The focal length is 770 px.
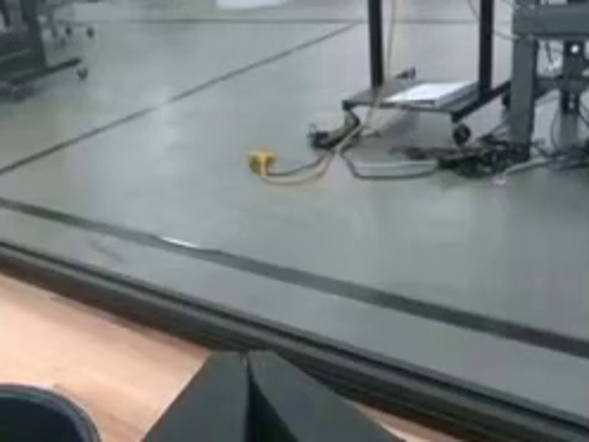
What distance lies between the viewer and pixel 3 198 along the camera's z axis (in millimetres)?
3247

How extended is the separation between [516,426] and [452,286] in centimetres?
196.4

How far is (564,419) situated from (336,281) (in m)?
1.99

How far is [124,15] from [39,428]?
5982 mm

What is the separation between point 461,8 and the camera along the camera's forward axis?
4.93 m

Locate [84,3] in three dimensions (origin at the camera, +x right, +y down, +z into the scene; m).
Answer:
(-1.648, -1.699, 5.860)

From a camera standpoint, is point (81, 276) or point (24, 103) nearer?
point (81, 276)

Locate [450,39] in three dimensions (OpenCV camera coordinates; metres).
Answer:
(0.806, -0.972, 4.342)

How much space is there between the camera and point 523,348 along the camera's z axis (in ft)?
6.48

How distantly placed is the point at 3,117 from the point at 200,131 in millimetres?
1371

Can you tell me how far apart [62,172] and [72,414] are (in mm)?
3382

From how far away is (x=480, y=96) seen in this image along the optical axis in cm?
347.7

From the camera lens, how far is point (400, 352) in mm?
1987

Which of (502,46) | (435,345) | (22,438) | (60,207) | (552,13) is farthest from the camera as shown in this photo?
(502,46)

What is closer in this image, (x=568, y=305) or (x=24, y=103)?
(x=568, y=305)

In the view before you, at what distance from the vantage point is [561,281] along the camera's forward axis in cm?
226.1

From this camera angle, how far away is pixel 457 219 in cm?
270.2

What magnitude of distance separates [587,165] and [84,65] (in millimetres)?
3462

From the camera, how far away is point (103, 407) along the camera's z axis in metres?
0.40

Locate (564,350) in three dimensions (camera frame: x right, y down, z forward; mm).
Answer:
(630, 312, 1953)

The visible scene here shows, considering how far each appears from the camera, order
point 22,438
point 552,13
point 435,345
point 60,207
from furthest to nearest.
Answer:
point 60,207, point 552,13, point 435,345, point 22,438

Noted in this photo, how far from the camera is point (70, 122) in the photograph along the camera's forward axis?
164.67 inches
